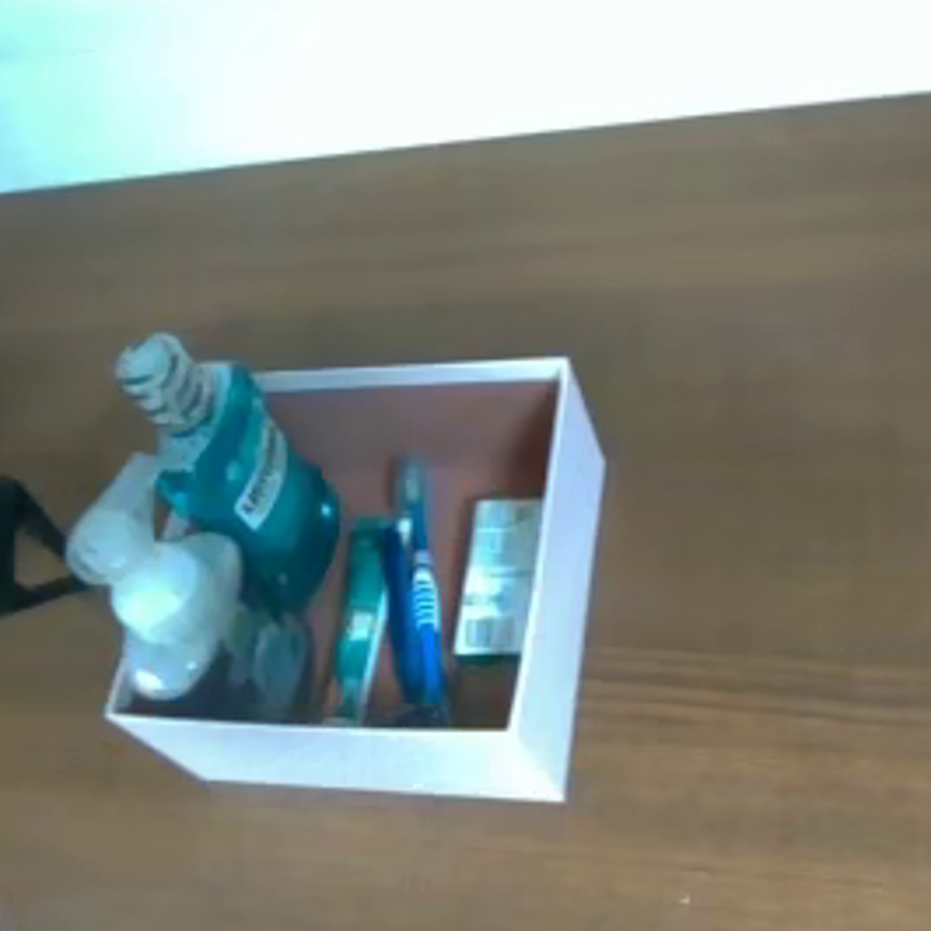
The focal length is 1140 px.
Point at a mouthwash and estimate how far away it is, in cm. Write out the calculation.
Pixel: (246, 491)
Opposite edges: (172, 510), (281, 433)
Apparent size = sqrt((281 - 172)^2 + (510 - 433)^2) = 133 px
True size: about 6.7 cm
Depth = focal length * true size / apparent size = 1140 * 6.7 / 133 = 57.4 cm
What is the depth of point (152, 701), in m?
0.517
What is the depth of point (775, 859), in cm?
49.2
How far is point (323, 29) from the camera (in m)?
0.741
